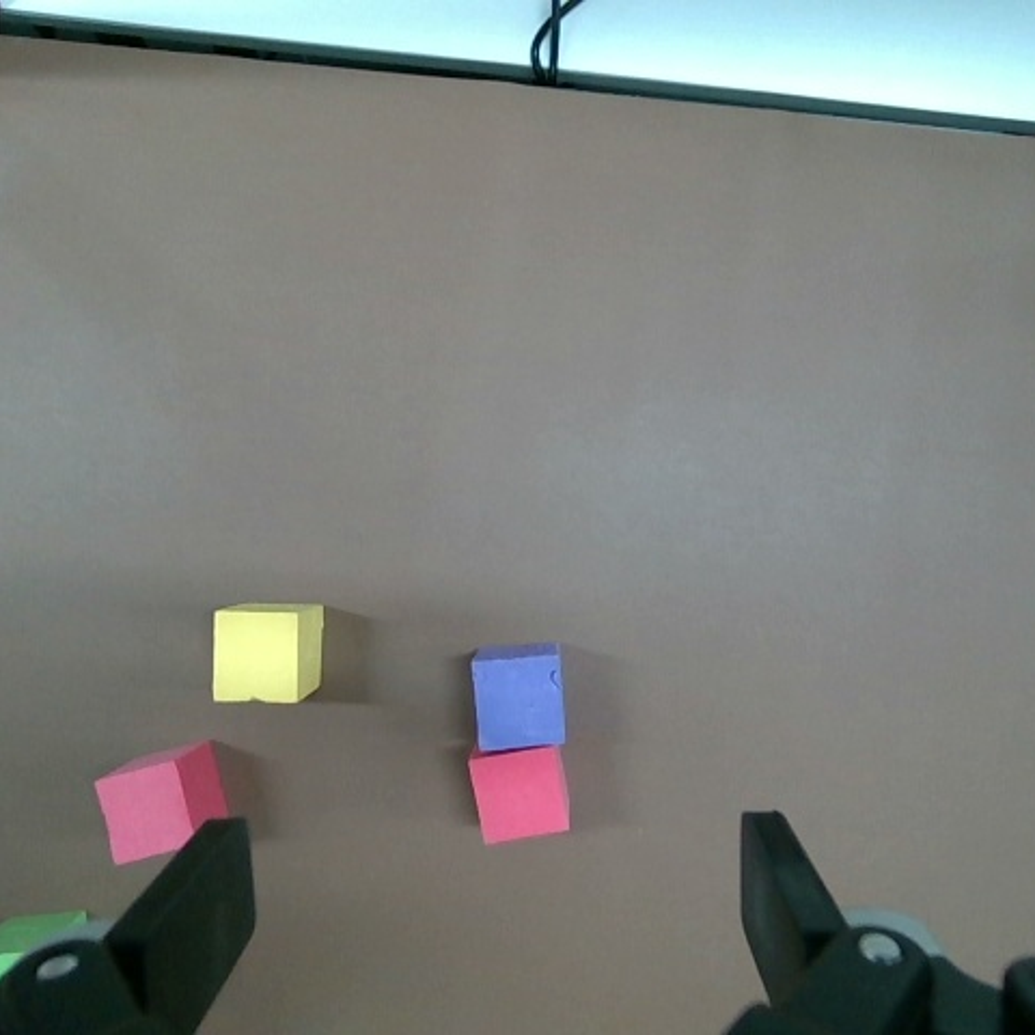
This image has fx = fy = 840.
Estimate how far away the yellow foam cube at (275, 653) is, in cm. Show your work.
Real size ≈ 7.1 cm
Edges: (214, 653), (320, 653)
Apparent size = 320 − 214 = 106 px
Depth = focal length × real size / apparent size = 840 × 7.1 / 106 = 56.3 cm
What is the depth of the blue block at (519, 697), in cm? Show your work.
Real size ≈ 6.9 cm
Edges: (514, 646), (524, 747)
Apparent size = √((524 − 514)² + (747 − 646)²) = 101 px
Depth = focal length × real size / apparent size = 840 × 6.9 / 101 = 57.4 cm
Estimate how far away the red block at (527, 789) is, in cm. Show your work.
Real size ≈ 6.1 cm
Edges: (477, 798), (566, 783)
Apparent size = √((566 − 477)² + (798 − 783)²) = 90 px
Depth = focal length × real size / apparent size = 840 × 6.1 / 90 = 56.9 cm
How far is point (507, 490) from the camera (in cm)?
62.3
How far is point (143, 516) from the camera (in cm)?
63.0
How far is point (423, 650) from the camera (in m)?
0.624
